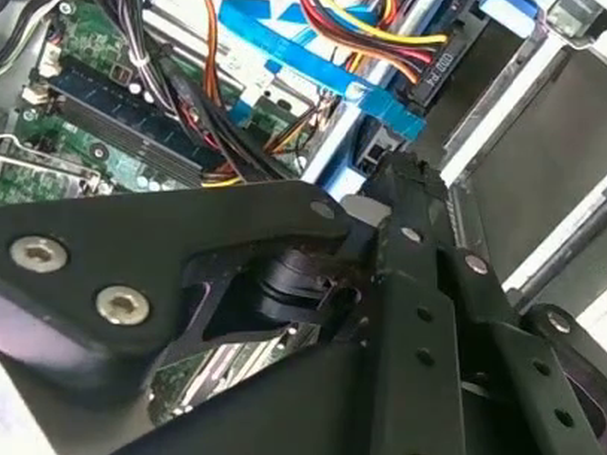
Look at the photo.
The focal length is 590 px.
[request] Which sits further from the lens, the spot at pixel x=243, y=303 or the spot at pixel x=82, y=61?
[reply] The spot at pixel x=82, y=61
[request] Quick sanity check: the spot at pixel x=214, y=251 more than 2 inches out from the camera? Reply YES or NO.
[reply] YES
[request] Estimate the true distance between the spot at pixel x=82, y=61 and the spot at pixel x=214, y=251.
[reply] 11.7 inches
